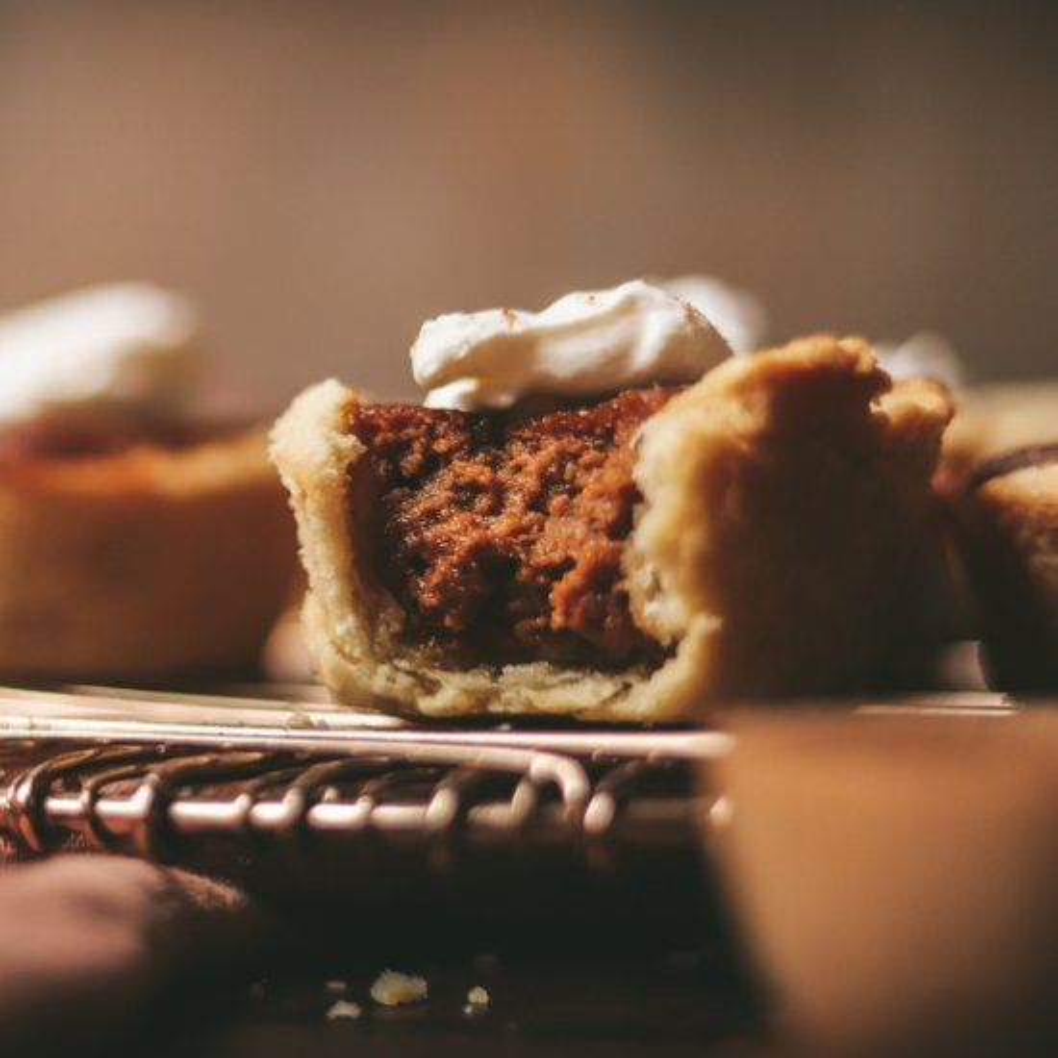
Query: How long does the mini pumpkin pie at (608, 524) measure from end to end? Answer in cm. A rough figure will do.
Result: 6
Query: Decide: the flaky pastry crust at (701, 545) or the white whipped cream swirl at (566, 349), larger in actual size.
Result: flaky pastry crust
Query: Please estimate how far the flaky pastry crust at (701, 545) lies from the white whipped cream swirl at (566, 349). Answer in cm. A rough figure will do.
Result: 3
